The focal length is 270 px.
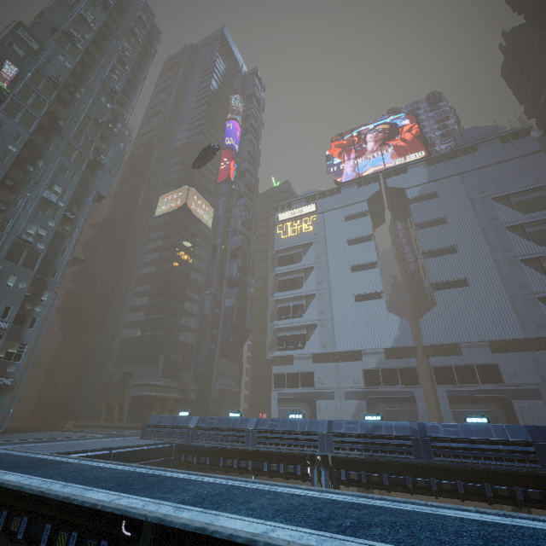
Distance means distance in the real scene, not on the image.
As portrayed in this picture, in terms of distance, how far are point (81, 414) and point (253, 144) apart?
73041 mm

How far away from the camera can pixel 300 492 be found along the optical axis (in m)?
9.05

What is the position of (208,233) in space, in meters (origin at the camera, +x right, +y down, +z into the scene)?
(-14.32, -8.82, 60.69)

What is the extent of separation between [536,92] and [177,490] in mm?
79428

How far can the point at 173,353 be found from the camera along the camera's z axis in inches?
1781

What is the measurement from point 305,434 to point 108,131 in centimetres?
4943

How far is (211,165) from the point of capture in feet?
220

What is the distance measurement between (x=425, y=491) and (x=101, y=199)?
48161 millimetres

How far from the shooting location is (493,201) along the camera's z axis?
45.7 m

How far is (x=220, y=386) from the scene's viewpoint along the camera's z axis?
47.9m

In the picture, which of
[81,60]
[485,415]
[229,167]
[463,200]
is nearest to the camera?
[485,415]

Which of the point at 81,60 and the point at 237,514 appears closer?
the point at 237,514

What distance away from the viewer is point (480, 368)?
37469 mm

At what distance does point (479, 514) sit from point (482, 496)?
1157cm

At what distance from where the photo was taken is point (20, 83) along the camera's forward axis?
3102 cm

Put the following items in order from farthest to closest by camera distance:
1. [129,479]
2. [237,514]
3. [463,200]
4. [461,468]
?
[463,200], [461,468], [129,479], [237,514]

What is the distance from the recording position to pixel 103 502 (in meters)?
7.59

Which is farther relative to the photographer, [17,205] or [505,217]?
[505,217]

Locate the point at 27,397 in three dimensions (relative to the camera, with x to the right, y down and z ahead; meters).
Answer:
(-45.93, 23.25, 51.12)

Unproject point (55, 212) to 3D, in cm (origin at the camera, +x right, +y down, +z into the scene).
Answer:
(-2547, -706, 3203)

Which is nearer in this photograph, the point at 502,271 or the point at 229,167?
the point at 502,271

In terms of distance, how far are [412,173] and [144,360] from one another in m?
59.6

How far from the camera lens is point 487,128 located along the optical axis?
55.1 meters
